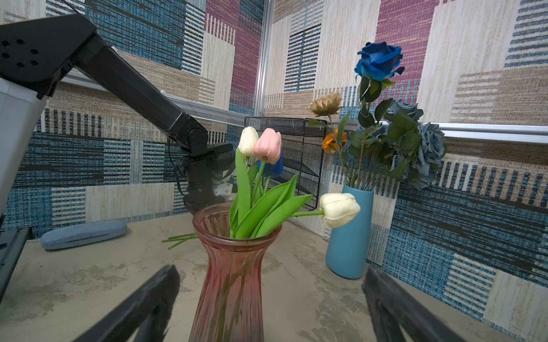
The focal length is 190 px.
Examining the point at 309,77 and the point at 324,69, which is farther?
the point at 309,77

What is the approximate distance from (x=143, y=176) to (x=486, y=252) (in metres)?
0.99

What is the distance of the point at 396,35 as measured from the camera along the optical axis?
1.768ft

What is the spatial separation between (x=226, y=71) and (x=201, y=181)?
1.852 feet

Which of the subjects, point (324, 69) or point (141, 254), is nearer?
point (141, 254)

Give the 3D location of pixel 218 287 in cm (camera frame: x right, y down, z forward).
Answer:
(-5.5, 11.7, 20.2)

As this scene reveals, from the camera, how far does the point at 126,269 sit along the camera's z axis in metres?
0.42

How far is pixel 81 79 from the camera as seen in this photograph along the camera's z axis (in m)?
0.52

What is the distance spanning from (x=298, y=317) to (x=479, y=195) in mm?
483

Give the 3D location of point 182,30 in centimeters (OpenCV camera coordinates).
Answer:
(-31.5, -46.3, 68.8)

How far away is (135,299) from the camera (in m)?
0.07

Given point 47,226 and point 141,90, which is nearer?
point 141,90

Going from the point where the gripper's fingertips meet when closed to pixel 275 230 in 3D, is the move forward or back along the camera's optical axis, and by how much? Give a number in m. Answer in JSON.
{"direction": "forward", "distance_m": 0.105}

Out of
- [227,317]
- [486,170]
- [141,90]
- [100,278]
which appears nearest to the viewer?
[227,317]

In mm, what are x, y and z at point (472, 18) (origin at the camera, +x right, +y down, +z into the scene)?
(454, -317, 434)

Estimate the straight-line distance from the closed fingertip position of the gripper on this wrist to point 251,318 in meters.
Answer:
0.16

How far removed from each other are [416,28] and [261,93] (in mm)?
609

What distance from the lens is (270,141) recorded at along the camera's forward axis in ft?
0.77

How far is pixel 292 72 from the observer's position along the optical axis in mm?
812

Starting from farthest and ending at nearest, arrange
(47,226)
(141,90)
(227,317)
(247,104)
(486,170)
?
(247,104), (47,226), (486,170), (141,90), (227,317)

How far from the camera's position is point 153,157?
703mm

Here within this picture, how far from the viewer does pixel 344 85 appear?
2.137 feet

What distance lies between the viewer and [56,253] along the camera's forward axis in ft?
1.45

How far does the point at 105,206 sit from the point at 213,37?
0.70m

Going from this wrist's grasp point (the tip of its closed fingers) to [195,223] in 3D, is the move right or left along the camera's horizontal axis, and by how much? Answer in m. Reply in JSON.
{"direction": "left", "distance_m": 0.077}

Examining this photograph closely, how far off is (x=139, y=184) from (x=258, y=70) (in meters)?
0.69

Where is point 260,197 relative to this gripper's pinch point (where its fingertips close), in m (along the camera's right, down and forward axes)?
(-0.012, -0.018, 0.134)
